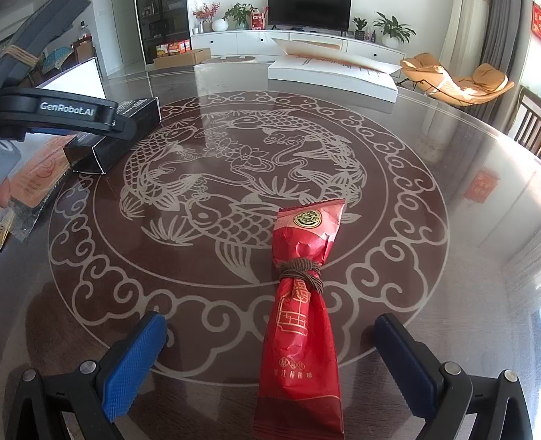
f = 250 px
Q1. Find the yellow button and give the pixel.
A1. I can't see the yellow button here.

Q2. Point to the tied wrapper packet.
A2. 304,317

